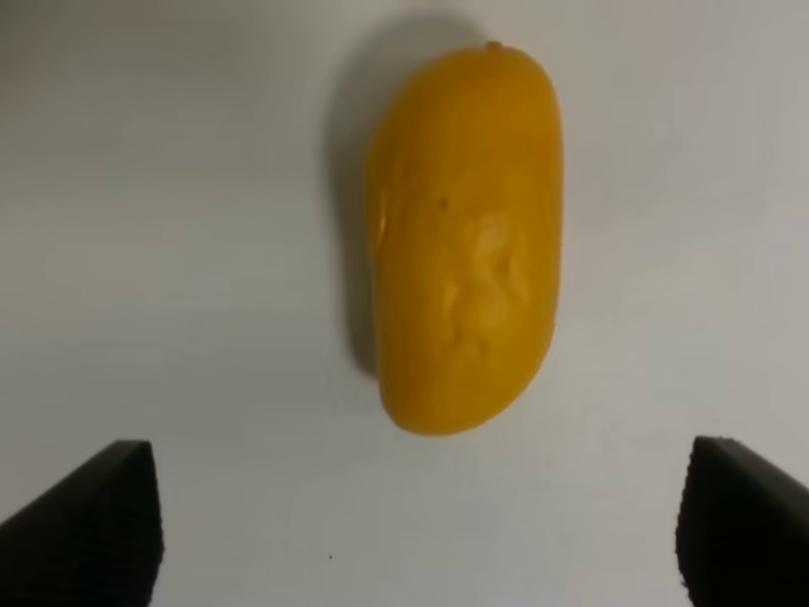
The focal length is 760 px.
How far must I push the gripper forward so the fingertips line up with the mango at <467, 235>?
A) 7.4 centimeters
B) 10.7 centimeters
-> B
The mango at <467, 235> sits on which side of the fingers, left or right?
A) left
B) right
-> B
